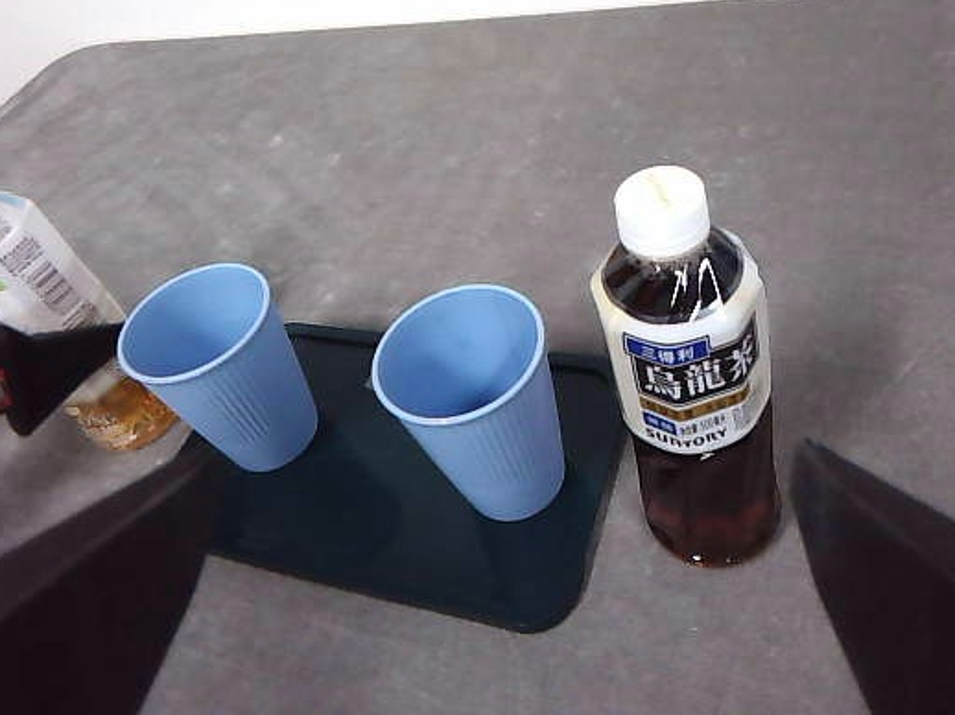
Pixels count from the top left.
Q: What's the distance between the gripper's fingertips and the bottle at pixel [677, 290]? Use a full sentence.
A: The Euclidean distance from the gripper fingertips to the bottle at pixel [677, 290] is 17.3cm.
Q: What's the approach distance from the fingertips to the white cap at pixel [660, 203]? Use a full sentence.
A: Only counting the approach direction, the white cap at pixel [660, 203] is forward of the fingertip plane by 16.2cm.
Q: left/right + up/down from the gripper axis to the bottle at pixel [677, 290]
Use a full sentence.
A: To line the gripper up with the bottle at pixel [677, 290] in its own frame, it should move 5.8cm to the right and 3.7cm down.
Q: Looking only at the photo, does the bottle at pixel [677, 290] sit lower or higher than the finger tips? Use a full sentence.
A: In the photo, the bottle at pixel [677, 290] appears higher than the finger tips.
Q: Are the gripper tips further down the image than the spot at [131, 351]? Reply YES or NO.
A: YES.
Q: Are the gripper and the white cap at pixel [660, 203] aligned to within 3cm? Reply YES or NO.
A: NO
